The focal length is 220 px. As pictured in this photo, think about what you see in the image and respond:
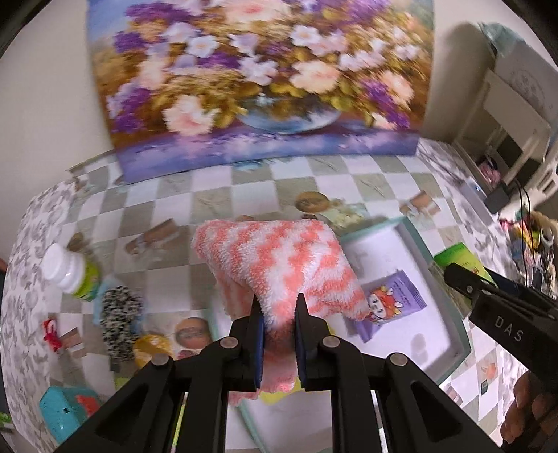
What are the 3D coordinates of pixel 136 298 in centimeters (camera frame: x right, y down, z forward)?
(-17.7, 8.6, 22.5)

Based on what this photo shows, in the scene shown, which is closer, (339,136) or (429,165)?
(339,136)

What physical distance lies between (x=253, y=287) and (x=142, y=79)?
349 mm

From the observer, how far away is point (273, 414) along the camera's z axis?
7.16 inches

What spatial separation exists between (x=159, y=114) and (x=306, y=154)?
0.261 m

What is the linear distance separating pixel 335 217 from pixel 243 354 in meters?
0.273

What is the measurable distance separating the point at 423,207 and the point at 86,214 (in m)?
0.639

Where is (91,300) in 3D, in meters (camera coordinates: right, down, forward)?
(-0.274, 0.102, 0.224)

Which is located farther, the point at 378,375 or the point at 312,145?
the point at 312,145

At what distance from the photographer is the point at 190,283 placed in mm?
264

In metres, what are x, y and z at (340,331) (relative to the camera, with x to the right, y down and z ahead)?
(0.073, 0.123, 0.234)

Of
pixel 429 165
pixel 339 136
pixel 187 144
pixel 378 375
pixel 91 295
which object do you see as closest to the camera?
pixel 378 375

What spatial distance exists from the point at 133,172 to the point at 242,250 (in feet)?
1.144

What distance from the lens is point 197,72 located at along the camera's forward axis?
255mm

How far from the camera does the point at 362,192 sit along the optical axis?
345 millimetres

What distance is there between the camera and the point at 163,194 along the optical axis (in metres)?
0.338

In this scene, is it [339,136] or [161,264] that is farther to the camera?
[339,136]

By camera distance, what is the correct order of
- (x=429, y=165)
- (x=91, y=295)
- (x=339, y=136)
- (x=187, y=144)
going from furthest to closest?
(x=429, y=165) > (x=339, y=136) > (x=187, y=144) > (x=91, y=295)

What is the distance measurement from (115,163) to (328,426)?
56.8 centimetres

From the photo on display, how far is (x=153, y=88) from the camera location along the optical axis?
0.828ft

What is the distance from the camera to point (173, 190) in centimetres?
34.1

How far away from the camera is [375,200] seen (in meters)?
0.337

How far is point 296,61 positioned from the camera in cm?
26.8
